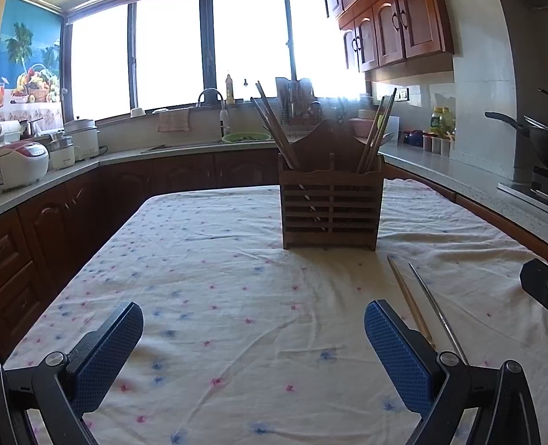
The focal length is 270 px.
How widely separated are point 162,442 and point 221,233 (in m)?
0.353

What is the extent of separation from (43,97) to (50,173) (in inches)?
37.32

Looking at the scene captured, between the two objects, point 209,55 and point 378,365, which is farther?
point 209,55

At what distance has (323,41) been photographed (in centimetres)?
186.7

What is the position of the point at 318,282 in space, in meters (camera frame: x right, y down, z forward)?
(0.054, 0.071, 0.314)

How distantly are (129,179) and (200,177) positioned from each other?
0.426 m

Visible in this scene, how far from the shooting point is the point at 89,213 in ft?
4.048

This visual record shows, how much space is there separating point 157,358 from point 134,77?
2.314 meters

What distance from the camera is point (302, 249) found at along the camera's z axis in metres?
0.395

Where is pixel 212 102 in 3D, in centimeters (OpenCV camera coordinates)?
(-44.0, -88.8, 183.0)

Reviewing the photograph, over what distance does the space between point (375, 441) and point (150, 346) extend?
205 millimetres

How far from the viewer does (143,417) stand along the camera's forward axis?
0.467 feet

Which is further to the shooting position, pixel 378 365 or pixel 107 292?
pixel 107 292

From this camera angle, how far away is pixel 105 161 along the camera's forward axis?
1.328 meters

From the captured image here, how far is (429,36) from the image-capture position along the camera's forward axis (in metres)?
0.824

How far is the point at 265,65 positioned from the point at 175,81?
0.735 m

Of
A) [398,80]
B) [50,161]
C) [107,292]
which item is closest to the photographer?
[107,292]

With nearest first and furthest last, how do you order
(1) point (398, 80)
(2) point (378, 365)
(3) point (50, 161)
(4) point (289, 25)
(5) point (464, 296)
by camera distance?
(2) point (378, 365), (5) point (464, 296), (3) point (50, 161), (1) point (398, 80), (4) point (289, 25)

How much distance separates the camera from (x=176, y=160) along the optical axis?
1.386 metres

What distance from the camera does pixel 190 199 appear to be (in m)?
0.652

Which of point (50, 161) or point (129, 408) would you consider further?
point (50, 161)

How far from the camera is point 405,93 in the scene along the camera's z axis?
154.2cm

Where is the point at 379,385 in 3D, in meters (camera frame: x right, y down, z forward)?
(0.085, 0.126, 0.173)
